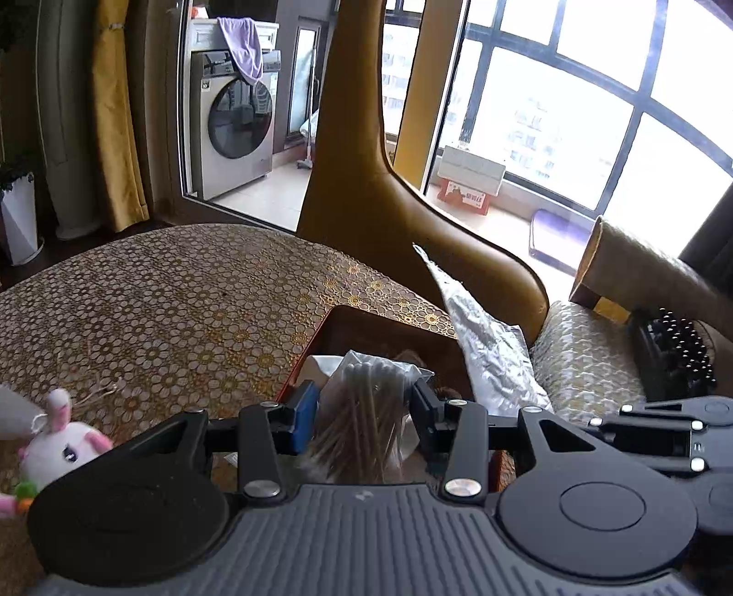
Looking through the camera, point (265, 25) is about 1356 mm away.
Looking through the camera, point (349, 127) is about 665 mm away.
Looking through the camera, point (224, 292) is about 421 mm away.
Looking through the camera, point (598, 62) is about 1367 mm away.
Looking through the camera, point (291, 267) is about 480 mm away.
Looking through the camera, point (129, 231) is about 1311 mm away.
